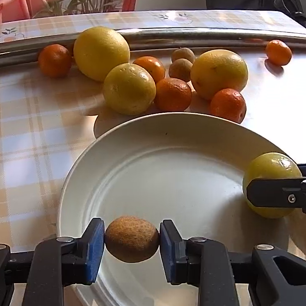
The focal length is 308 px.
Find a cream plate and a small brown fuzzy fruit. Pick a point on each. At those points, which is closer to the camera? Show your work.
Cream plate: pixel (161, 163), depth ≈ 24.3 cm
Small brown fuzzy fruit: pixel (132, 239), depth ≈ 13.6 cm
Depths: 13.6 < 24.3
Answer: small brown fuzzy fruit
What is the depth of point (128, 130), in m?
0.24
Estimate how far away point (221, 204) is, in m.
0.22
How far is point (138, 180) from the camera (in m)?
0.23
